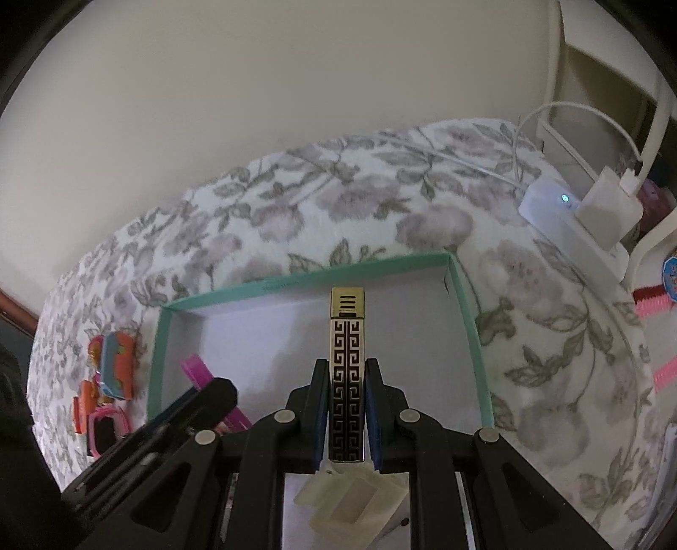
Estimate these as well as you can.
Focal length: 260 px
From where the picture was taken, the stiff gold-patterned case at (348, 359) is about 4 inches away.
